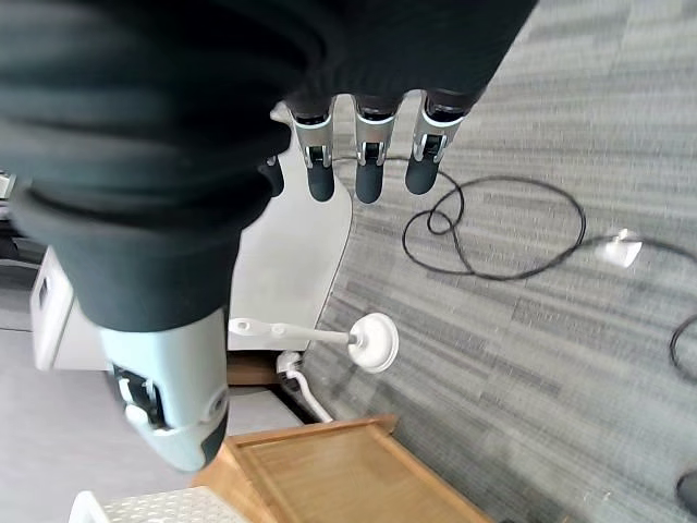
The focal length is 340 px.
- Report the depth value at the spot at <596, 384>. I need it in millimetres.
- About 534 mm
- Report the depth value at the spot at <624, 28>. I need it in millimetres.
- About 596 mm
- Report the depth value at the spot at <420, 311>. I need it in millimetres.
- About 775 mm
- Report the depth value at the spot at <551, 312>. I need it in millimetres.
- About 598 mm
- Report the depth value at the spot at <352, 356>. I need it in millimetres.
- About 874 mm
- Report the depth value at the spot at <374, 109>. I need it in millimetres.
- About 131 mm
